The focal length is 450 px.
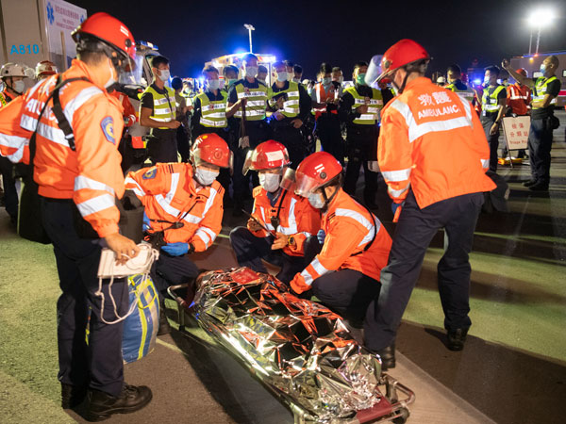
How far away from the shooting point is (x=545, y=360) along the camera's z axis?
297cm

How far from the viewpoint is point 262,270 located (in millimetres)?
3944

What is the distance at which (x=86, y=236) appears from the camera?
209 cm

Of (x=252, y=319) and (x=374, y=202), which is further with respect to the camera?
(x=374, y=202)

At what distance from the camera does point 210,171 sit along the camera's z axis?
3.45 metres

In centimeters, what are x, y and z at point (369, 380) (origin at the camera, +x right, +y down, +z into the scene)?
(41, 80, 217)

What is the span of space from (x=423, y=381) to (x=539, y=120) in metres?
6.41

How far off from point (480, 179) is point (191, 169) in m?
2.06

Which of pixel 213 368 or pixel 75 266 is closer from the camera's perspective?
pixel 75 266

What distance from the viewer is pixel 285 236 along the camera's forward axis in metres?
3.73

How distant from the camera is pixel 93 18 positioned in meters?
2.10

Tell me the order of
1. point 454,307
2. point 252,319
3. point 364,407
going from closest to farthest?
point 364,407 → point 252,319 → point 454,307

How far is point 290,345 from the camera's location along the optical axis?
228 cm

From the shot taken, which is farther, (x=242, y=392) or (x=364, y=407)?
(x=242, y=392)

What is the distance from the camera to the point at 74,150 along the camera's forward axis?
6.62 feet

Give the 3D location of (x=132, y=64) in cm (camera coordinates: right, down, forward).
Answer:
(-77, -75, 231)

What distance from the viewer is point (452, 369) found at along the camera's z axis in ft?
9.50

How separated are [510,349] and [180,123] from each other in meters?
5.75

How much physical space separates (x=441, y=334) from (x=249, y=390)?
1.52 metres

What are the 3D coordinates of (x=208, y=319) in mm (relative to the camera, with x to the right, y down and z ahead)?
(-448, 652, 2742)

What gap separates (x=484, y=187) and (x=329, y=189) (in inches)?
38.7

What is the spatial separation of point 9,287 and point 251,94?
4.45 m

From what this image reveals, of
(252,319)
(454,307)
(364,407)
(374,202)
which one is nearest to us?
(364,407)
